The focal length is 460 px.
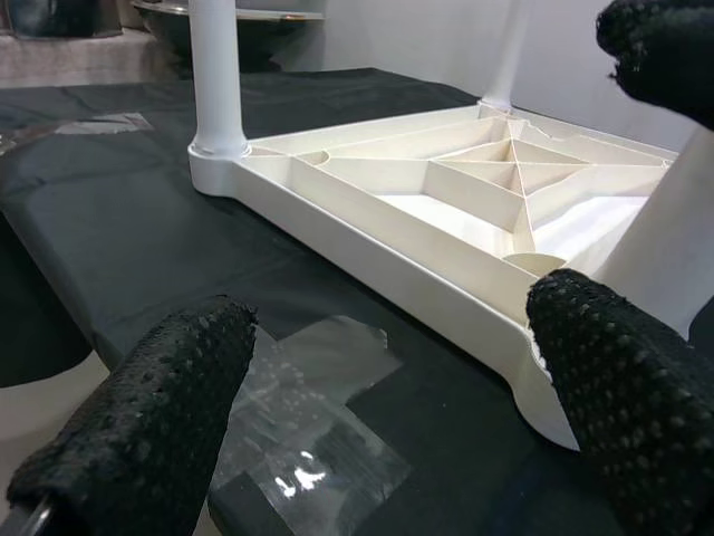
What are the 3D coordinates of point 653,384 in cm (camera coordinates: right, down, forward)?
(4.1, 1.7, 6.4)

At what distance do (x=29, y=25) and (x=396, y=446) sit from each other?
49.53 inches

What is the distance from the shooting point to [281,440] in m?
0.220

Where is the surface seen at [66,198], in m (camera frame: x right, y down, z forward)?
(-0.267, -0.060, 0.397)

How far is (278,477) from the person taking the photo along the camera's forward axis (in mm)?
204

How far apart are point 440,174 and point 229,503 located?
0.344m

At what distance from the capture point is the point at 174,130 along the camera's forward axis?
566mm

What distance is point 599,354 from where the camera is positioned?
0.076 meters

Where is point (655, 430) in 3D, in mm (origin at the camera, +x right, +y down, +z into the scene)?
(40, 23, 63)

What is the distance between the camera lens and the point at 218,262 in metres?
0.341

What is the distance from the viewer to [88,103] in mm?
634

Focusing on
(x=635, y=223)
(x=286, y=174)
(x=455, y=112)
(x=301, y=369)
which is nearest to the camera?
(x=635, y=223)

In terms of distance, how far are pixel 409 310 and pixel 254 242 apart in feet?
0.473

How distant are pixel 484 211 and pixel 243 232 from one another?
0.717 ft

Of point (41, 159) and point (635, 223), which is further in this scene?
point (41, 159)

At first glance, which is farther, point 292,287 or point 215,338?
point 292,287

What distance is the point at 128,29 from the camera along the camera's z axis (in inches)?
48.61

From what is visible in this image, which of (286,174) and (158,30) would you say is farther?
(158,30)

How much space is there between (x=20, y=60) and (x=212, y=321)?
128.3 centimetres

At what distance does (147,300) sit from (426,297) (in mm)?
183

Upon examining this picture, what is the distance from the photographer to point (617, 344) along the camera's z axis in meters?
0.073

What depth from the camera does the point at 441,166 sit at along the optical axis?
44.5 cm

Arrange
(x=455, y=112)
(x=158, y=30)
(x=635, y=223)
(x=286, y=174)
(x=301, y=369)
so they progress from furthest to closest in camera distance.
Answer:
(x=158, y=30) → (x=455, y=112) → (x=286, y=174) → (x=301, y=369) → (x=635, y=223)
